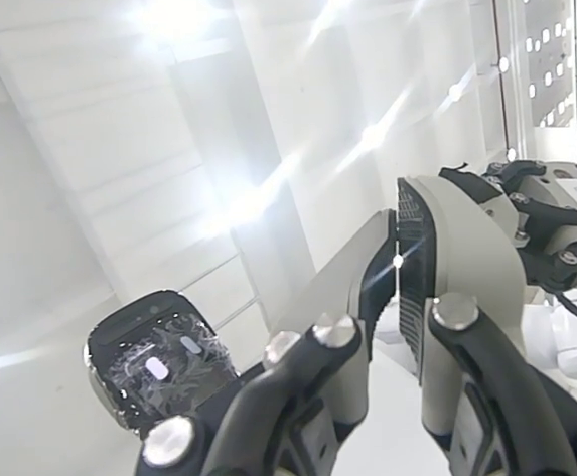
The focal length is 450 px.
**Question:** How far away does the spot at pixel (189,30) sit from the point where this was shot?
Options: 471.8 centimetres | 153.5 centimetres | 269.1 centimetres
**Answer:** 471.8 centimetres

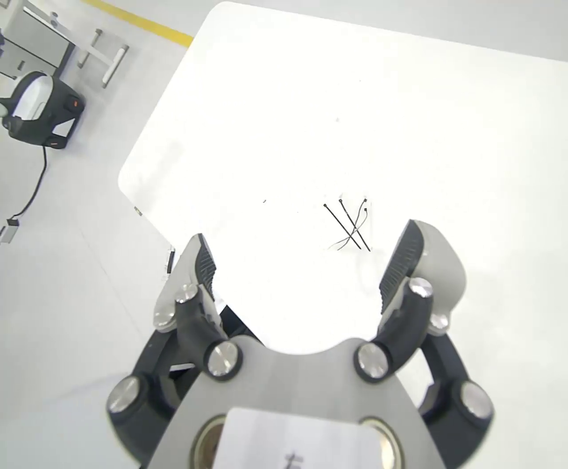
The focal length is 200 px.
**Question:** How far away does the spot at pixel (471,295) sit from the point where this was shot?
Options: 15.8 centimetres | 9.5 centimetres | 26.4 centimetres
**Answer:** 26.4 centimetres

